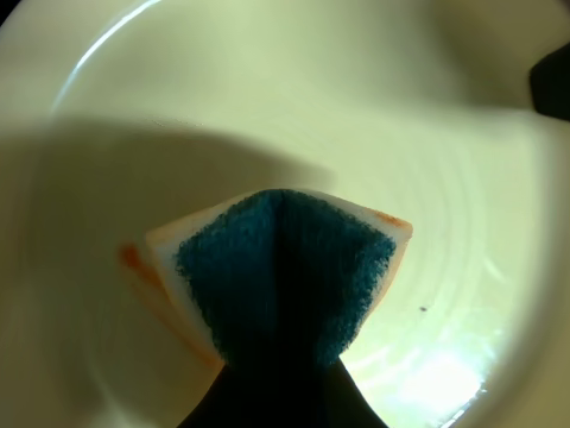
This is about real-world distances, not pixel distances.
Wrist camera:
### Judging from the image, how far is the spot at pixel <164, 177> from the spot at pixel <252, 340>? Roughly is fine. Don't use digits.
Fifty-seven millimetres

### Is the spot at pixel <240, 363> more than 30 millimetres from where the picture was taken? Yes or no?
Yes

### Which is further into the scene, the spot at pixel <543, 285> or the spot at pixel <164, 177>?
The spot at pixel <543, 285>

